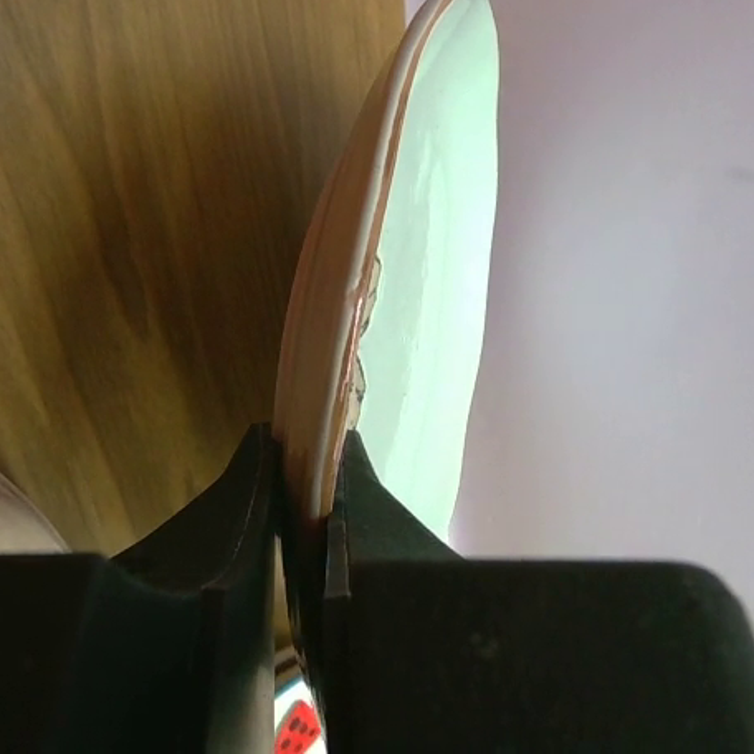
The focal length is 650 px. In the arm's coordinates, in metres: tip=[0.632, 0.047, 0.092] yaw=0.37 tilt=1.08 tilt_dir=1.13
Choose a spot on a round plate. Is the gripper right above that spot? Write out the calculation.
Round plate: pixel (409, 242)
Spot straight below the gripper: (138, 402)
Gap right in the picture ≈ 0.052 m
Gap up in the picture ≈ 0.045 m
Picture right, in the arm's axes = (cos(yaw), sin(yaw)) = (cos(0.37), sin(0.37)) = (0.932, 0.362)
Picture up, in the arm's axes = (-sin(yaw), cos(yaw)) = (-0.362, 0.932)
Move = gap right × picture right + gap up × picture up = 0.052 × (0.932, 0.362) + 0.045 × (-0.362, 0.932) = (0.032, 0.061) m
Target = tip + move = (0.632, 0.047) + (0.032, 0.061) = (0.664, 0.108) m
Distance to move = √(0.032² + 0.061²) = 0.069 m
Lined up (within 0.02 m)? 0.069 ≥ 0.02, so no
